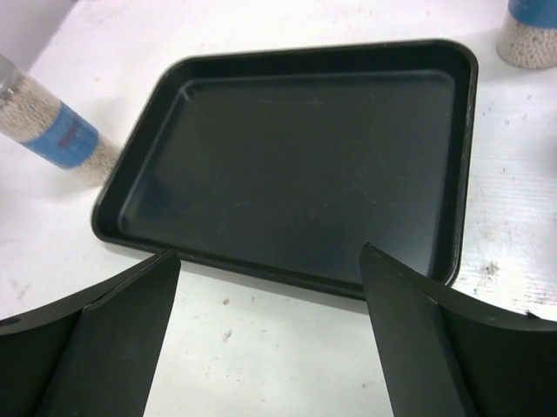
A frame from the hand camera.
1. If you measured from the camera, how much farther would pixel (292,349) be than pixel (389,269), in metres?
0.14 m
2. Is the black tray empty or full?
empty
3. What depth does the camera see the tray at (287,59) at, in metres?
0.36 m
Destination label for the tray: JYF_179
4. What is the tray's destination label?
JYF_179
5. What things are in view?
black tray, two containers with blue bands, white table, gripper fingers
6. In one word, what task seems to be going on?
unclear
